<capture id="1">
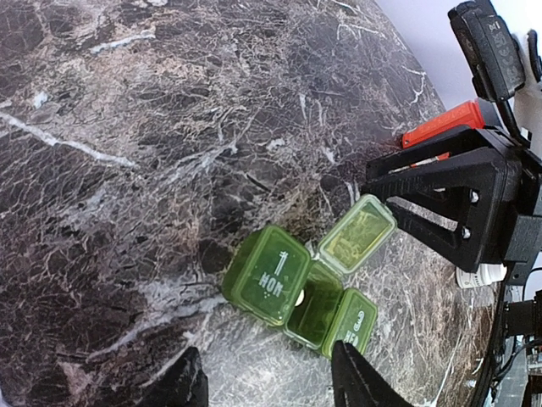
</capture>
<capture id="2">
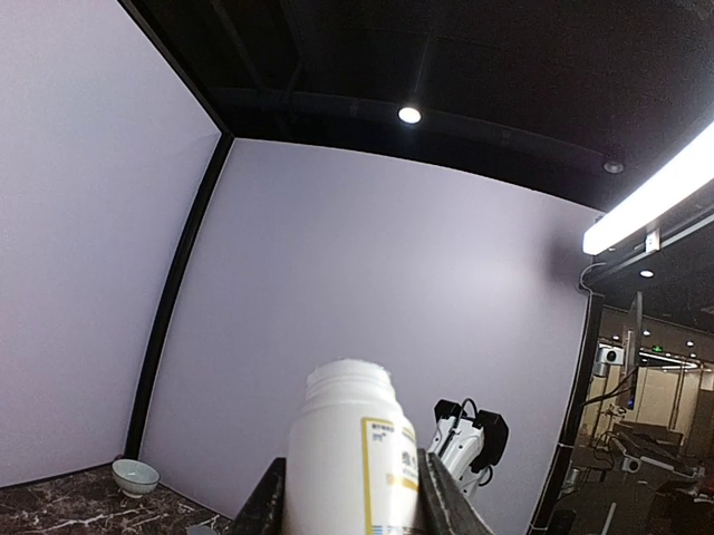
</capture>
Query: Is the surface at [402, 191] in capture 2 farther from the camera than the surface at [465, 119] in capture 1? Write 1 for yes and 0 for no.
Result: 1
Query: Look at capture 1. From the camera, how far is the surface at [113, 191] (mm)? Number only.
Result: 117
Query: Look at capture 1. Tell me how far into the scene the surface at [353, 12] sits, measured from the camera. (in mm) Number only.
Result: 328
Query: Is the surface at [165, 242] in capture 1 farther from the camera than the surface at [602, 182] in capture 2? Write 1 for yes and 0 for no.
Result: 0
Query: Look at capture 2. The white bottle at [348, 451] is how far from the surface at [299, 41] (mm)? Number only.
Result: 2678
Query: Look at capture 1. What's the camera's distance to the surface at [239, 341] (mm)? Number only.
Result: 130
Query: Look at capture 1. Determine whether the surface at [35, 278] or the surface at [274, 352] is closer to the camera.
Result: surface at [35, 278]
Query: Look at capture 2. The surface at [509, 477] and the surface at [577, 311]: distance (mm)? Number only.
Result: 401
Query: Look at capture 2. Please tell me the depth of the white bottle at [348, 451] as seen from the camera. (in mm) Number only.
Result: 77
